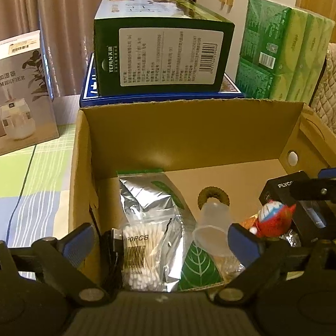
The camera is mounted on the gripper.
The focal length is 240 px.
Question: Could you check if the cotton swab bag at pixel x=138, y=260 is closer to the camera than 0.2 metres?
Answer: no

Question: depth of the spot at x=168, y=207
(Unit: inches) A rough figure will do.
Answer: 11 inches

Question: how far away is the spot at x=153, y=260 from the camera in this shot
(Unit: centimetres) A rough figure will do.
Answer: 24 centimetres

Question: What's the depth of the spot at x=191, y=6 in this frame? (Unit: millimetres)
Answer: 367 millimetres

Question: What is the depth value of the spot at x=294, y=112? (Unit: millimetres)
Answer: 331 millimetres

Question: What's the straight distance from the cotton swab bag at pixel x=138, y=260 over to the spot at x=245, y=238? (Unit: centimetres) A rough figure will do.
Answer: 16 centimetres

